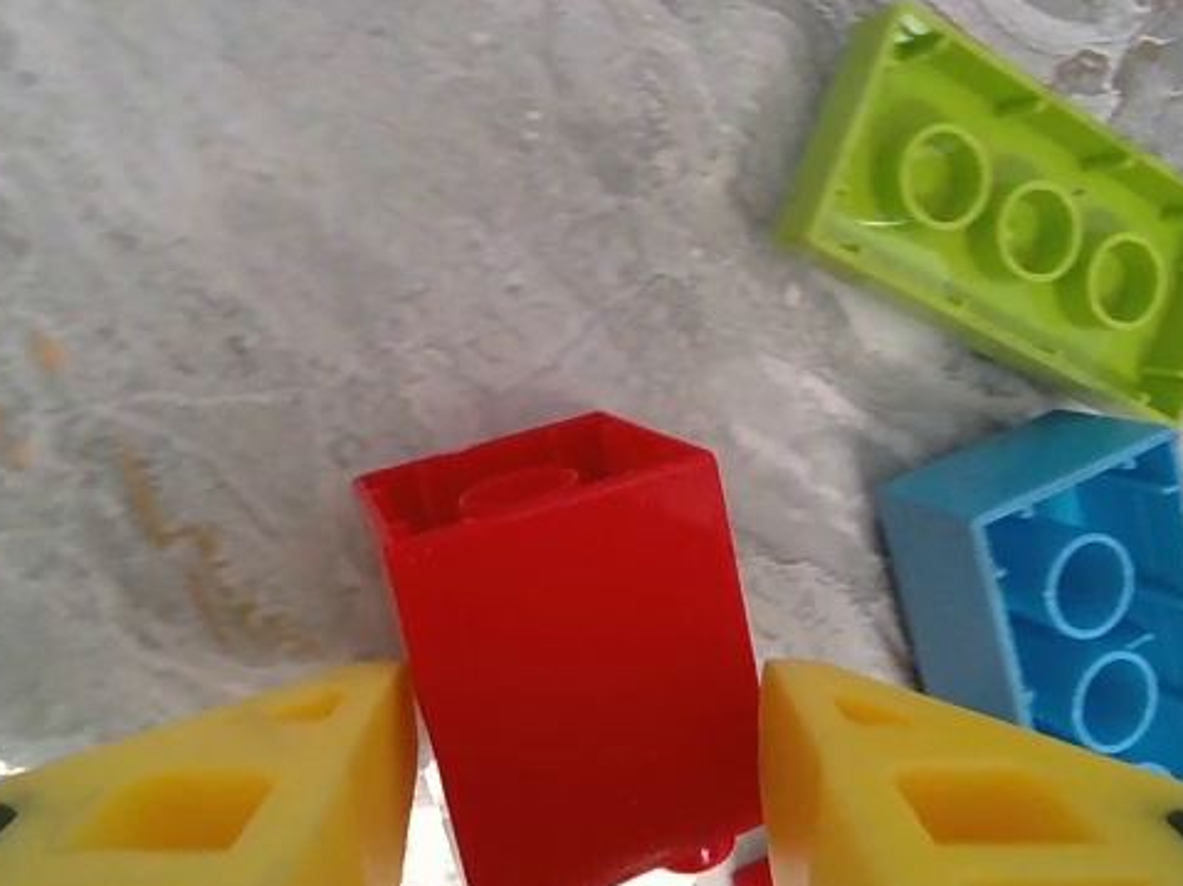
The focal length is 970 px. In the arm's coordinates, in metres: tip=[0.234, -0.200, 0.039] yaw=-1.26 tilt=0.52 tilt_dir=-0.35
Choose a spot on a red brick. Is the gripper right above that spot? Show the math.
Red brick: at (559, 672)
Going straight down, the gripper lands at: (583, 716)
Error right in the image ≈ -0.004 m
Error up in the image ≈ 0.007 m
Image right, in the arm's axes = (cos(yaw), sin(yaw)) = (cos(-1.26), sin(-1.26)) = (0.306, -0.952)
Image up, in the arm's axes = (-sin(yaw), cos(yaw)) = (0.952, 0.306)
Move = error right × image right + error up × image up = -0.004 × (0.306, -0.952) + 0.007 × (0.952, 0.306) = (0.005, 0.006) m
Goal = tip + move = (0.234, -0.200) + (0.005, 0.006) = (0.239, -0.194) m
Distance to move = √(0.005² + 0.006²) = 0.008 m
Lined up (within 0.02 m)? 0.008 < 0.02, so yes
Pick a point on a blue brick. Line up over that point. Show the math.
Blue brick: at (1065, 598)
Going straight down, the gripper lands at: (583, 716)
Error right in the image ≈ 0.067 m
Error up in the image ≈ 0.002 m
Image right, in the arm's axes = (cos(yaw), sin(yaw)) = (cos(-1.26), sin(-1.26)) = (0.306, -0.952)
Image up, in the arm's axes = (-sin(yaw), cos(yaw)) = (0.952, 0.306)
Move = error right × image right + error up × image up = 0.067 × (0.306, -0.952) + 0.002 × (0.952, 0.306) = (0.022, -0.063) m
Goal = tip + move = (0.234, -0.200) + (0.022, -0.063) = (0.256, -0.263) m
Distance to move = √(0.022² + (-0.063)²) = 0.067 m
Lined up already (within 0.02 m)? 0.067 ≥ 0.02, so no
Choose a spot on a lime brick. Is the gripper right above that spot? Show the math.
Lime brick: at (1018, 213)
Going straight down, the gripper lands at: (583, 716)
Error right in the image ≈ 0.067 m
Error up in the image ≈ 0.051 m
Image right, in the arm's axes = (cos(yaw), sin(yaw)) = (cos(-1.26), sin(-1.26)) = (0.306, -0.952)
Image up, in the arm's axes = (-sin(yaw), cos(yaw)) = (0.952, 0.306)
Move = error right × image right + error up × image up = 0.067 × (0.306, -0.952) + 0.051 × (0.952, 0.306) = (0.069, -0.048) m
Goal = tip + move = (0.234, -0.200) + (0.069, -0.048) = (0.303, -0.248) m
Distance to move = √(0.069² + (-0.048)²) = 0.084 m
Lined up (within 0.02 m)? 0.084 ≥ 0.02, so no
